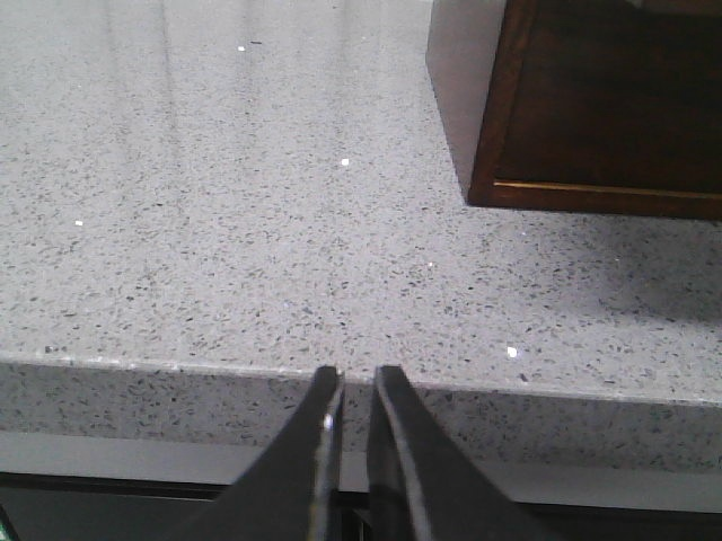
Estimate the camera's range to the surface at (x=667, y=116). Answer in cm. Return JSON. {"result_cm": 26}
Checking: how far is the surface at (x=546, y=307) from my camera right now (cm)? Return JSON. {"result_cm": 23}
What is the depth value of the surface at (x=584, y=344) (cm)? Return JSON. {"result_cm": 21}
